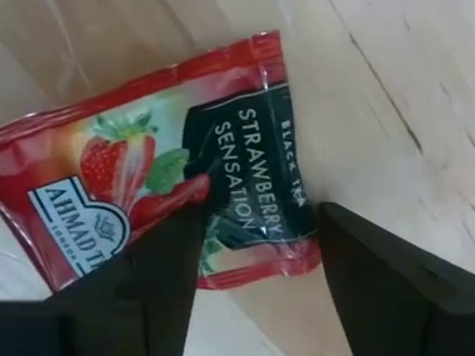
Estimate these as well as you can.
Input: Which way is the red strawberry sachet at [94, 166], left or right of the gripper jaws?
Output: For the red strawberry sachet at [94, 166], it's left.
